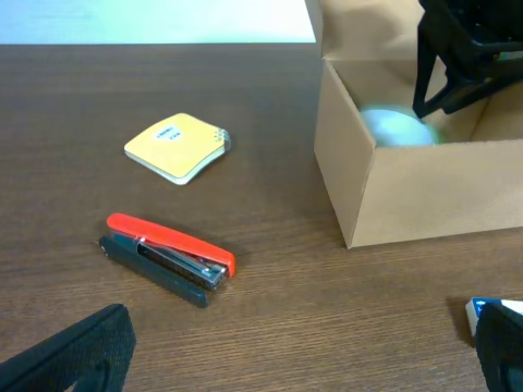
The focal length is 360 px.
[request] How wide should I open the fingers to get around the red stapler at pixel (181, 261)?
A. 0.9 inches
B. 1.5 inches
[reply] B. 1.5 inches
